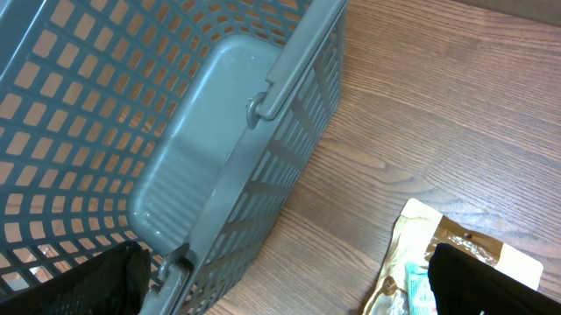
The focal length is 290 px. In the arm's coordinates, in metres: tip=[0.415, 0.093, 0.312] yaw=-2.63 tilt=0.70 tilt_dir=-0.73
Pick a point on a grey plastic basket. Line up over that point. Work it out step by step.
Grey plastic basket: pixel (170, 94)
Spot straight below the gripper: (339, 227)
Offset right in the image ~ -0.245 m
Offset up in the image ~ 0.194 m
Image right, in the arm's axes = (cos(yaw), sin(yaw)) = (cos(-2.63), sin(-2.63)) = (-0.872, -0.490)
Image up, in the arm's axes = (-sin(yaw), cos(yaw)) = (0.490, -0.872)
Move = offset right * image right + offset up * image up = -0.245 * (-0.872, -0.490) + 0.194 * (0.490, -0.872) = (0.309, -0.049) m
Target = tip + move = (0.415, 0.093) + (0.309, -0.049) = (0.724, 0.044) m
Distance to move = sqrt(0.309**2 + (-0.049)**2) = 0.313 m
Lined up already (within 0.02 m)? 0.313 >= 0.02, so no
